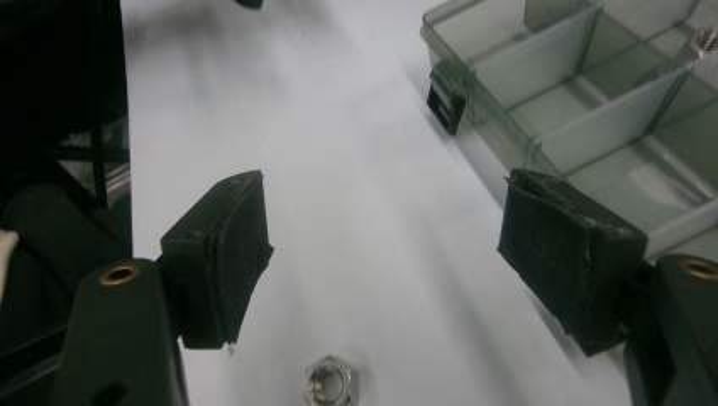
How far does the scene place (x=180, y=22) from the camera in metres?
0.351

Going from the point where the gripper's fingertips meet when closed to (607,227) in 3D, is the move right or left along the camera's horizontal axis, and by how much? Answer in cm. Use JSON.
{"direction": "right", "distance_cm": 3.8}

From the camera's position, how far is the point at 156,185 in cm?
25.2

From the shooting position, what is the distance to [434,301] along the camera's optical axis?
16.2cm

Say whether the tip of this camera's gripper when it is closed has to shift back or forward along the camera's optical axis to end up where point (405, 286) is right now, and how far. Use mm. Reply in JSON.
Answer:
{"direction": "forward", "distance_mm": 57}

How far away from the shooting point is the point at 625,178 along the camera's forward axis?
166mm

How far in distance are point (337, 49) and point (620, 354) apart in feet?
0.783

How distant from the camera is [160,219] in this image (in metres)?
0.236

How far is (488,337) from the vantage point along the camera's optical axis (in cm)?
14.9

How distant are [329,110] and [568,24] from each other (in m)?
0.136

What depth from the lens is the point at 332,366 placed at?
0.496ft

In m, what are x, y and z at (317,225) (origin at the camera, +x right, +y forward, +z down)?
(-0.022, 0.198, 0.012)

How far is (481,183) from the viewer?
18.3 cm

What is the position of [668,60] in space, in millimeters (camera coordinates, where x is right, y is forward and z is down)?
(121, 143, -56)

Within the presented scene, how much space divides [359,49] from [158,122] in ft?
0.545

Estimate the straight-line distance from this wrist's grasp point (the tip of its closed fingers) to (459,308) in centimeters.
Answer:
6.9

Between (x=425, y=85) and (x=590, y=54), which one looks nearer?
(x=590, y=54)

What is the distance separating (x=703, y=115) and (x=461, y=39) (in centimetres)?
11.7

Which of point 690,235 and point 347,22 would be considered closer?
point 690,235

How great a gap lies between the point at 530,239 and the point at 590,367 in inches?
3.25

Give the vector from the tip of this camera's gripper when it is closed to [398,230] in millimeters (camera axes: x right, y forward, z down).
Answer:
(11, 71, 7)

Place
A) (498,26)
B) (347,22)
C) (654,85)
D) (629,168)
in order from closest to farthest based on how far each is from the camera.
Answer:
(654,85) < (629,168) < (498,26) < (347,22)

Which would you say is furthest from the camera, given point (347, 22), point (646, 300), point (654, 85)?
point (347, 22)

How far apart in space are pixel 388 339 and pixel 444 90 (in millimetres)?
121

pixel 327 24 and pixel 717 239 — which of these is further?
pixel 327 24

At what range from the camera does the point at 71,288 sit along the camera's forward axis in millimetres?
247

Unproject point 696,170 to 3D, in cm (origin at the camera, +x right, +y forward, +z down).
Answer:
(14.5, 15.7, -1.4)
